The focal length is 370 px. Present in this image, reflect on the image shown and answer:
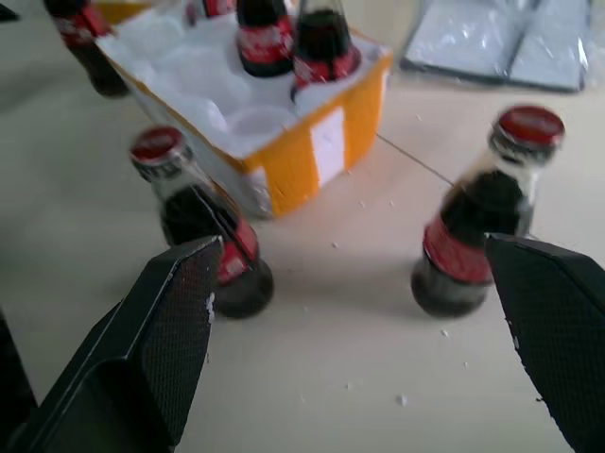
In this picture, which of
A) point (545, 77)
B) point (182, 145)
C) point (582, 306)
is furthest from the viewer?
point (545, 77)

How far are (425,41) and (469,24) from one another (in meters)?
0.053

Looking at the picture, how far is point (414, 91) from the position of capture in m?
0.402

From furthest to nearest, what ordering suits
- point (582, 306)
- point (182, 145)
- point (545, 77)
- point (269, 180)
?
1. point (545, 77)
2. point (269, 180)
3. point (182, 145)
4. point (582, 306)

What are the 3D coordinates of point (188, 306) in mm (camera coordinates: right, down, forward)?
(-23, 17, 77)

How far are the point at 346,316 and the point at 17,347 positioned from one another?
0.266 metres

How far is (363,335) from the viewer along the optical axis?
0.271 meters

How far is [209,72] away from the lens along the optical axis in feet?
1.155

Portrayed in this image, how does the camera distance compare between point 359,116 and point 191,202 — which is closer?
point 191,202

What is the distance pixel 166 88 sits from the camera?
1.066 ft

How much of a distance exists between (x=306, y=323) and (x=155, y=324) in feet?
0.745

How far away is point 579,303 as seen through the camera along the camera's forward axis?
66 mm

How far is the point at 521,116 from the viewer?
6.60 inches

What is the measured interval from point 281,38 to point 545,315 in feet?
1.084

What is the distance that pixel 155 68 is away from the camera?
0.336 m

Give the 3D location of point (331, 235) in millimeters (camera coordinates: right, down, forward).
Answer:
(28, 8, 319)

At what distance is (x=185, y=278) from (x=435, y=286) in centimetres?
21.6

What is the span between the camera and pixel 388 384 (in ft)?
0.822

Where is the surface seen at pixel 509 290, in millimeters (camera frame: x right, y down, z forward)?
(52, 16, 91)

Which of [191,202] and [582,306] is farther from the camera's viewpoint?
[191,202]

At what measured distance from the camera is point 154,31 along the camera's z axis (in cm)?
37.2

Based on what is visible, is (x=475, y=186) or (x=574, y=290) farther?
(x=475, y=186)

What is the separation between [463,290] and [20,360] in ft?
1.109
